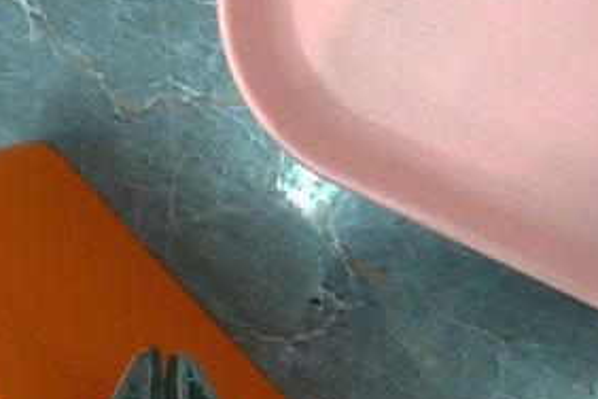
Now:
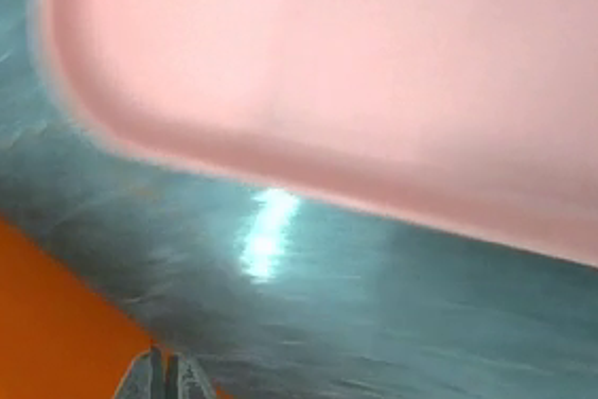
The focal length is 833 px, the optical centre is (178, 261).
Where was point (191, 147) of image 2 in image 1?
[404, 180]
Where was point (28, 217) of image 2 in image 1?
[149, 205]
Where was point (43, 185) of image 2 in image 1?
[176, 171]
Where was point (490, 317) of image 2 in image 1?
out of view
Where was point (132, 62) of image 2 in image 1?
[337, 41]
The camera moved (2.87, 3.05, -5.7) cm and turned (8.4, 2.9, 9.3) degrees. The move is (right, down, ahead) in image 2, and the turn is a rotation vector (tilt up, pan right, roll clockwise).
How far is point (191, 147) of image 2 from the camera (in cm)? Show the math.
In image 1: (404, 180)
Lens distortion: small
With the camera's turn undone = (404, 180) rotated by (-8.4, -2.9, -9.3) degrees = (352, 271)
Shift in x = 352 − 191 = 161 px
Pixels from centre = 352 − 178 = 174 px
Depth = (focal length × move right − pixels from centre × move ahead) ÷ shift = (833 × 2.87 − 174 × (-5.7)) ÷ 161 = (2390.71 − (-991.8)) ÷ 161 = 3382.51 ÷ 161 = 21.0 cm
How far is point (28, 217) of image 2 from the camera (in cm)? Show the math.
In image 1: (149, 205)
Lens distortion: small
With the camera's turn undone = (149, 205) rotated by (-8.4, -2.9, -9.3) degrees = (108, 336)
Shift in y = 336 − 217 = 119 px
Pixels from centre = 336 − 261 = 75 px
Depth = (focal length × move down − pixels from centre × move ahead) ÷ shift = (833 × 3.05 − 75 × (-5.7)) ÷ 119 = (2540.65 − (-427.5)) ÷ 119 = 2968.15 ÷ 119 = 24.9 cm
